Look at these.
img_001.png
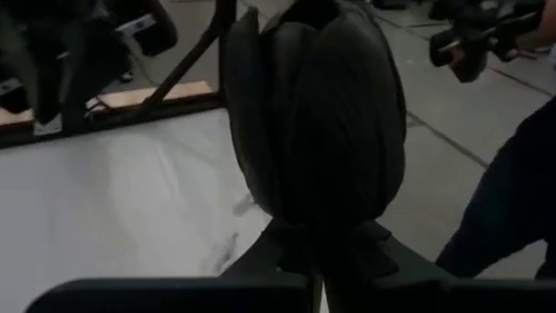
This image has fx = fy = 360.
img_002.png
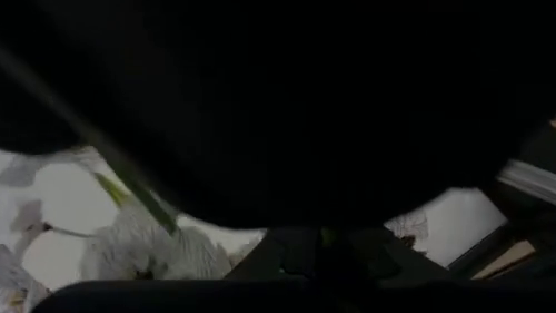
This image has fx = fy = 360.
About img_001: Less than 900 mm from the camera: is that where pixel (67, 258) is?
yes
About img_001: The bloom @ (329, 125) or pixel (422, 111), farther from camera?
pixel (422, 111)
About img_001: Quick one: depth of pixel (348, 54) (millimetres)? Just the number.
73
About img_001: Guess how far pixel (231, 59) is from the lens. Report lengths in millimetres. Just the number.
84
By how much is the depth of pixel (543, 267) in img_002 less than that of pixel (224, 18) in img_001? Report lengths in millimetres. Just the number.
597
